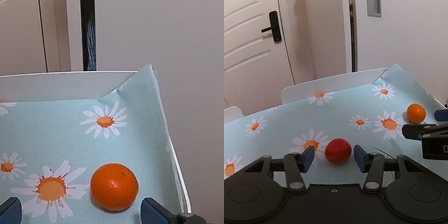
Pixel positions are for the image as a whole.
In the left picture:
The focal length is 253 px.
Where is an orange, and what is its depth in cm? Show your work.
Location: (114, 187)
Edges: (89, 187), (138, 187)
Span in the image = 138 - 89 = 49 px
True span ≈ 3.6 cm
Depth = focal length · true span / span in the image = 253 · 3.6 / 49 = 18.6 cm
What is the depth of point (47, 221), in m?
0.186
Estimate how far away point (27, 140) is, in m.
0.257
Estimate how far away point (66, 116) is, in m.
0.281
